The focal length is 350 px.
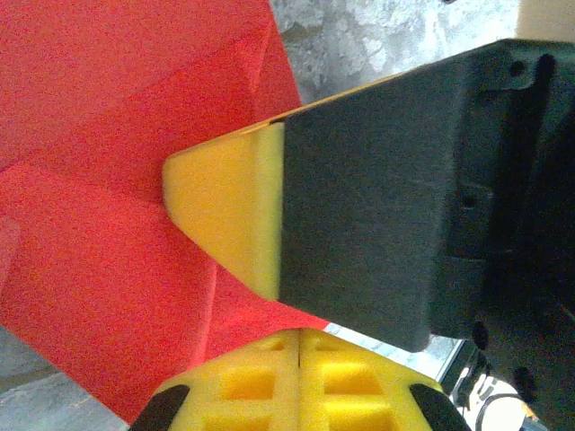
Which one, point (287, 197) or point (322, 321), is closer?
point (287, 197)

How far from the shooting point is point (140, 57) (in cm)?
8.1

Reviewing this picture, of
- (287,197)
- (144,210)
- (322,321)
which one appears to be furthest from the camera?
(322,321)

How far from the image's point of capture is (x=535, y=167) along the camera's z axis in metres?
0.067

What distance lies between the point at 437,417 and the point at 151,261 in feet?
0.243

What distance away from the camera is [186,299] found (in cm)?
10.3

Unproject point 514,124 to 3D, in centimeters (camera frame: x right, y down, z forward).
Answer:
(4.4, -1.8, 6.8)

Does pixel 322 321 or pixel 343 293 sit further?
pixel 322 321

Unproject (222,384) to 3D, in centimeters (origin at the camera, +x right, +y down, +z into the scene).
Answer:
(-1.3, 3.2, 6.7)

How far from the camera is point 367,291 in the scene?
0.224ft

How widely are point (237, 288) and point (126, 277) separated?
37 millimetres

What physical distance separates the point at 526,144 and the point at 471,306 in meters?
0.035

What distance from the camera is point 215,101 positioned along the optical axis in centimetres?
9.6

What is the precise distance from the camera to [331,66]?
12.5cm

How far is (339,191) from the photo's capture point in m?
0.063

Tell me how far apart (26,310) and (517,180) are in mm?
106

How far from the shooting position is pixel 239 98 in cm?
10.2
